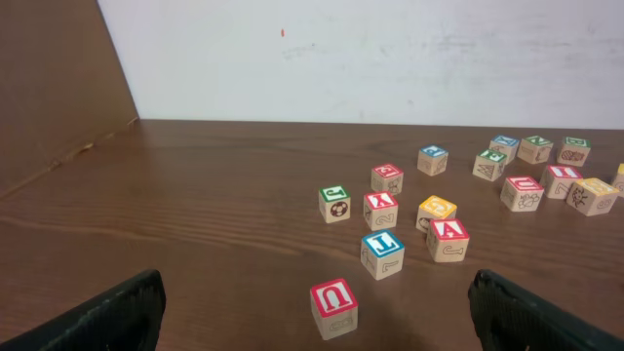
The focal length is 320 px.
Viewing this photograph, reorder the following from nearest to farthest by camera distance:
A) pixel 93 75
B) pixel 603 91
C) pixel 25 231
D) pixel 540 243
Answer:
pixel 540 243
pixel 25 231
pixel 603 91
pixel 93 75

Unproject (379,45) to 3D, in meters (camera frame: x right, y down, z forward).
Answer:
(0.111, -0.223, 0.539)

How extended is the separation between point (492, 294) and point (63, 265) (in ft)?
1.341

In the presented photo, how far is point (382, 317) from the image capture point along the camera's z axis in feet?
0.870

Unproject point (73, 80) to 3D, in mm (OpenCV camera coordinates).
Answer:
(-429, -170, 557)

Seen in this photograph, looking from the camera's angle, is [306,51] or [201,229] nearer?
[201,229]

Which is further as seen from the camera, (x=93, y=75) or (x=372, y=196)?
(x=93, y=75)

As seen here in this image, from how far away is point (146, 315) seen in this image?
8.7cm

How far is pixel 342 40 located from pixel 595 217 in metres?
0.433

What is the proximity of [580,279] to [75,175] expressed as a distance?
0.668 metres

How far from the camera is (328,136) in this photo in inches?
22.80

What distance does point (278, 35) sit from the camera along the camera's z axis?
0.562 metres

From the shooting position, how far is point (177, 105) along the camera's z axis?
0.676 m

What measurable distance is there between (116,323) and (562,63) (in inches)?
25.73

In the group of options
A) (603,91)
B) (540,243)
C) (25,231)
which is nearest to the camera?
(540,243)

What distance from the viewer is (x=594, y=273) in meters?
0.290

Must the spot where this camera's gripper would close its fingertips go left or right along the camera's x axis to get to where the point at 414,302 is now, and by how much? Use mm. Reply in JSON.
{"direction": "right", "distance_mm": 89}

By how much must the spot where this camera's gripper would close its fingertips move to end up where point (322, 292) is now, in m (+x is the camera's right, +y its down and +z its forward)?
(0.007, 0.060, 0.160)

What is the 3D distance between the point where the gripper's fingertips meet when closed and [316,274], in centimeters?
22.1

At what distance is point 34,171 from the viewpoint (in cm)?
50.4

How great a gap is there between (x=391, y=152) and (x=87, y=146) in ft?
1.829

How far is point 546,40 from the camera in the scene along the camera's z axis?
19.30 inches

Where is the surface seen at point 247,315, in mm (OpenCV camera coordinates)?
(-58, 121, 274)

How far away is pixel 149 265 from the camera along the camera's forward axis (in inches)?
12.98

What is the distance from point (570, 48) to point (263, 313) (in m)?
0.588

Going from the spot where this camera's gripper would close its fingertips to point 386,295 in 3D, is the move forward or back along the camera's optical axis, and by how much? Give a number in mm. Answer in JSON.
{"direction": "forward", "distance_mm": 188}

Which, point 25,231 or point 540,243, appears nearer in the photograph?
point 540,243
